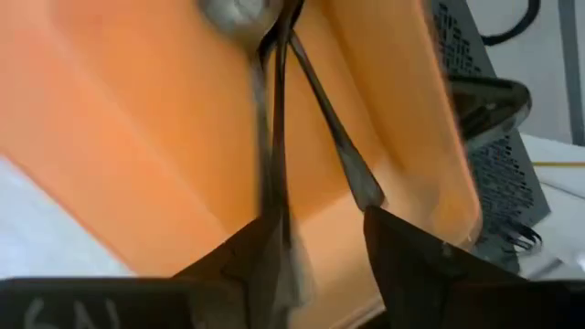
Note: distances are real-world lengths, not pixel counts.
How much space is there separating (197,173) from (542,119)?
165.8 centimetres

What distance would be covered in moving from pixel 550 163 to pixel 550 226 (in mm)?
227

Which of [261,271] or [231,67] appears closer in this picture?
[261,271]

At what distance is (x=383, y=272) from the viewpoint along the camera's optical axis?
0.088 m

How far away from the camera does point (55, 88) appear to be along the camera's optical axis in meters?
0.132

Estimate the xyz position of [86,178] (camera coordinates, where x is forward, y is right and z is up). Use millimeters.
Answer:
(149, -106, -6)

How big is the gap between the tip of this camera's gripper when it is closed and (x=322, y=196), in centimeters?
6.8

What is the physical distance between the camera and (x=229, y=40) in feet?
0.444

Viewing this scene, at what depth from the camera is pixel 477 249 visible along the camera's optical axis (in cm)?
67.1

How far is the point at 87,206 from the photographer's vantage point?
154 millimetres

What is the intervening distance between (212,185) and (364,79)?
0.322 feet

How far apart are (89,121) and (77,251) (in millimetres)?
75

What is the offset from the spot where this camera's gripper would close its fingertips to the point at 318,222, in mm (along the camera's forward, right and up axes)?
(74, 5, -16)

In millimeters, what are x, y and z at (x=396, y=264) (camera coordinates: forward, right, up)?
(80, 28, -27)

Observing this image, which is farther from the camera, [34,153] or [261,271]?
[34,153]

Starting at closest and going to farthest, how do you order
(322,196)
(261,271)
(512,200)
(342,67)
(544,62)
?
1. (261,271)
2. (342,67)
3. (322,196)
4. (512,200)
5. (544,62)

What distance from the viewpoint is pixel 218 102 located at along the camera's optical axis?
0.474ft

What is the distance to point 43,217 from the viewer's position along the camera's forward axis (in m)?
0.151

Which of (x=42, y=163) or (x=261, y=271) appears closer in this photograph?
(x=261, y=271)

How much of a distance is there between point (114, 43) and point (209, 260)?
11.5 centimetres

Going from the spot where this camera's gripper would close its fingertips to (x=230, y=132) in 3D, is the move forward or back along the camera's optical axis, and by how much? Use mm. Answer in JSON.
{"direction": "forward", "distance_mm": 42}

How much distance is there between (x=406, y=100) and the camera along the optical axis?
0.457 ft

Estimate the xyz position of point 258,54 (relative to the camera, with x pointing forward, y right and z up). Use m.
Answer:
(0.141, -0.017, 0.053)

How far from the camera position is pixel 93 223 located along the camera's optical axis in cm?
15.8

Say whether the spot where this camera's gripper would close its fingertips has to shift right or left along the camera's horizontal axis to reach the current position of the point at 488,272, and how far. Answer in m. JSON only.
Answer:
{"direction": "right", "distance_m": 0.029}

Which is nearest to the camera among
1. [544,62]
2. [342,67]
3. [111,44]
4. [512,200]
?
[111,44]

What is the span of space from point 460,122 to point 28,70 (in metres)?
0.215
